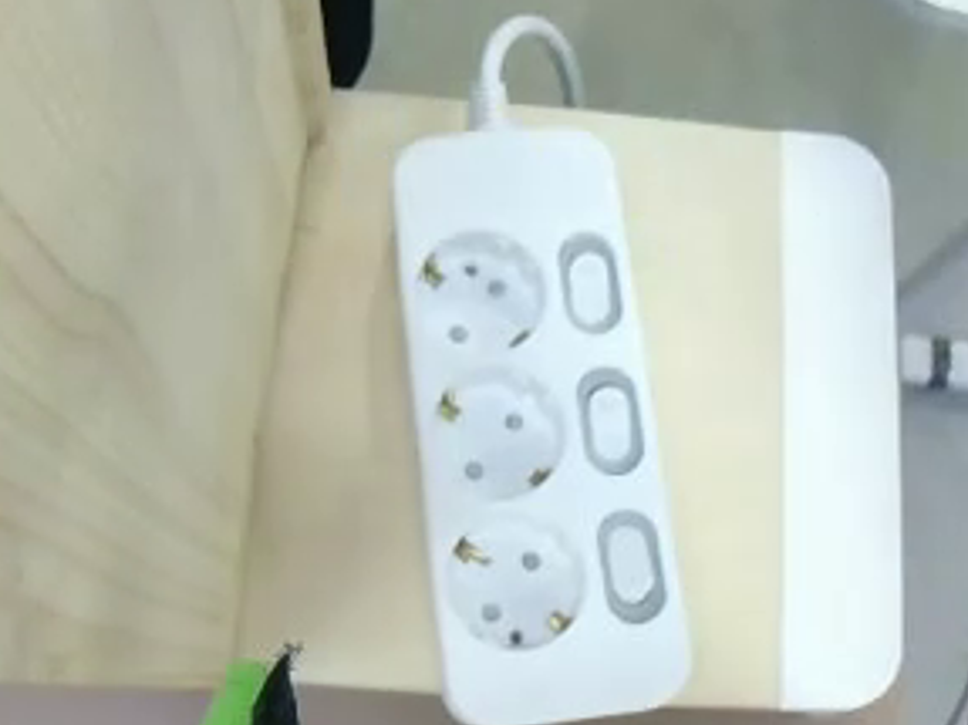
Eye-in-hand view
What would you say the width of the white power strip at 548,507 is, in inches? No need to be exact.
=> 3 inches wide.
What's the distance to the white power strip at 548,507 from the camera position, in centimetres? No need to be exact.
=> Approximately 34 centimetres.
